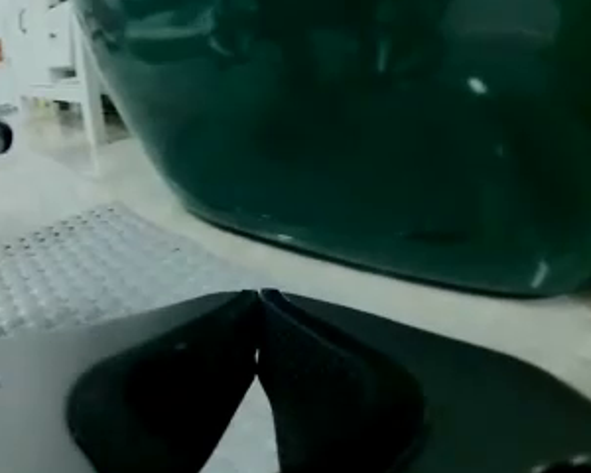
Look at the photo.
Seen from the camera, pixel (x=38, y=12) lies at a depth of 27.4 inches.
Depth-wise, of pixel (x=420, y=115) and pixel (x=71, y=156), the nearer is pixel (x=420, y=115).
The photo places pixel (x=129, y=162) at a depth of 29.2 inches.
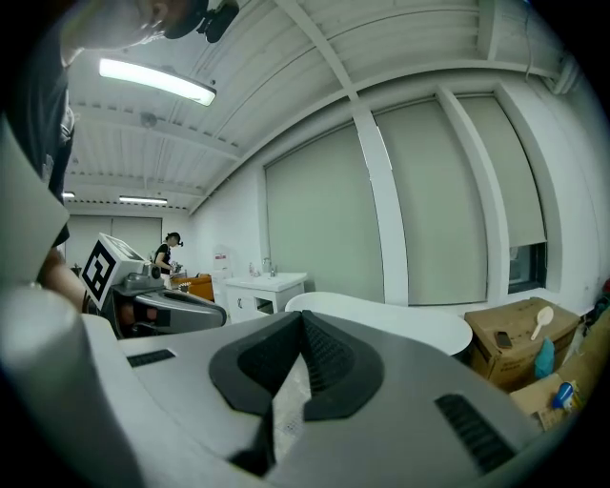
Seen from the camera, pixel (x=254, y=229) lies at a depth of 82.9 inches.
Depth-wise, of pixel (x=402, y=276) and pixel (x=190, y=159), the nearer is pixel (x=402, y=276).
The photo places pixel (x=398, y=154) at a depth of 45.1 inches.
